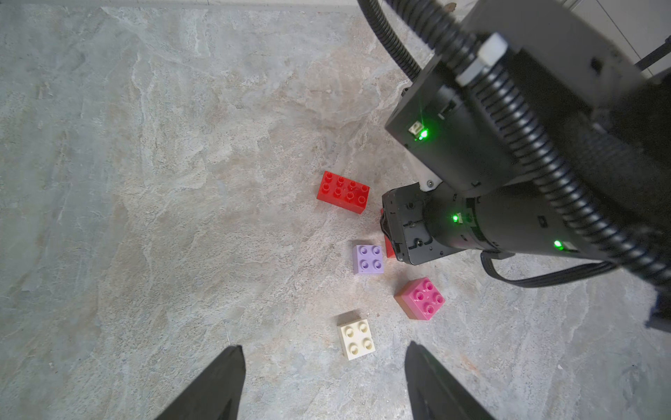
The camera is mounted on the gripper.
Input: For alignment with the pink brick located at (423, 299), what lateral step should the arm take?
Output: Right by 4.1 inches.
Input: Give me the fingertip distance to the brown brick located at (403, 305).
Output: 7.9 inches.
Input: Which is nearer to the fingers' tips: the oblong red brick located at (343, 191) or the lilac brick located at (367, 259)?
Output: The lilac brick.
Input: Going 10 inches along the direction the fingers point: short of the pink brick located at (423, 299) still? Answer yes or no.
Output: No.
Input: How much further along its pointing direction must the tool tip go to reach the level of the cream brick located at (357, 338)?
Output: 4.1 inches.
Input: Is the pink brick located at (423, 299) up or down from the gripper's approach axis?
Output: Down.
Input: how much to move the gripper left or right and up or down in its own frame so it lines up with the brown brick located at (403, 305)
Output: Right by 3.6 inches / down by 4.6 inches.
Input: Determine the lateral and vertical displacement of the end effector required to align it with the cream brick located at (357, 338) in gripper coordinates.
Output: Right by 1.3 inches / down by 5.0 inches.
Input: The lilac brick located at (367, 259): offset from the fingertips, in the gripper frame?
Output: Right by 1.9 inches / down by 2.9 inches / forward by 6.3 inches.
